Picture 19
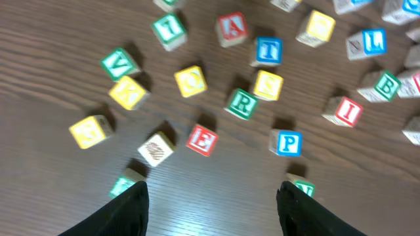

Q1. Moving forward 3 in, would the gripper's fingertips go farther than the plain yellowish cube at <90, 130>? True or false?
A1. false

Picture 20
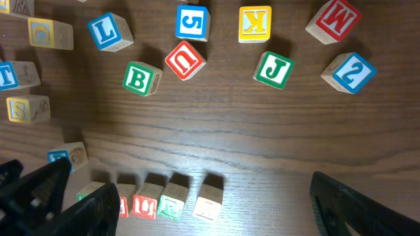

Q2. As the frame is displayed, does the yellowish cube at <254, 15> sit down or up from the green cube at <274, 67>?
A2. up

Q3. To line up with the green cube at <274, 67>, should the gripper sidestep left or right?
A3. right

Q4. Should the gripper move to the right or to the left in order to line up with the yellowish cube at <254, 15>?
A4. right

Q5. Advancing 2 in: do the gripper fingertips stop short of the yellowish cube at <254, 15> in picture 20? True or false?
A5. true

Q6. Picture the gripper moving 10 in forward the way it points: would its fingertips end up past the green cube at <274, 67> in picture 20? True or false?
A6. true

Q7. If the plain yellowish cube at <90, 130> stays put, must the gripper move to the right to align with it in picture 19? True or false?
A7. false

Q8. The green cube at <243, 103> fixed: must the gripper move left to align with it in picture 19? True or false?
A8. false

